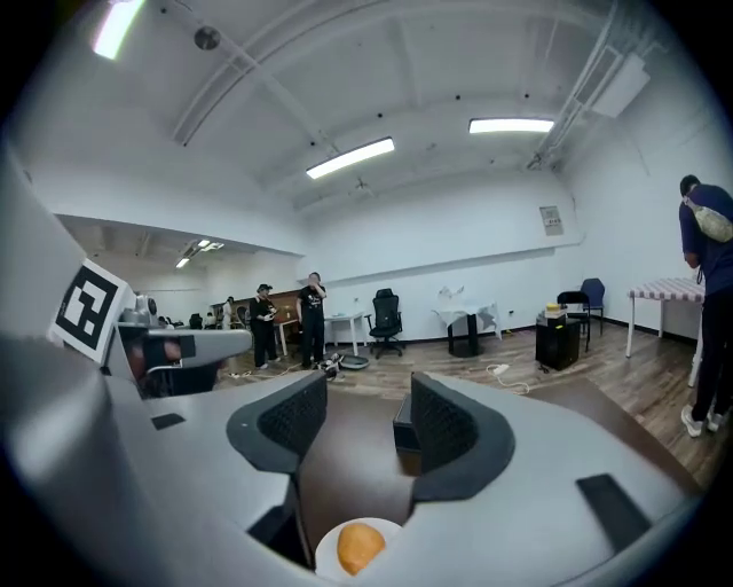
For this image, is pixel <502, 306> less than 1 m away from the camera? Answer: No.
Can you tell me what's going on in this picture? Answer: A gripper with two dark, textured fingers is over a brown surface with a roundish orange item on a white plate, in a white-walled room where a few people stand among tables and chairs.
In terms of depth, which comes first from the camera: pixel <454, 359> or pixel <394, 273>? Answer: Pixel <454, 359>.
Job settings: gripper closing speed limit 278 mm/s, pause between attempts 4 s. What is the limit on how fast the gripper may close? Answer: 278 mm/s
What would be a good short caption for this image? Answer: Robot gripper in a white-walled workspace
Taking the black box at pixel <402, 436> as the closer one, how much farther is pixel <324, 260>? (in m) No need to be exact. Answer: 3.9 m.
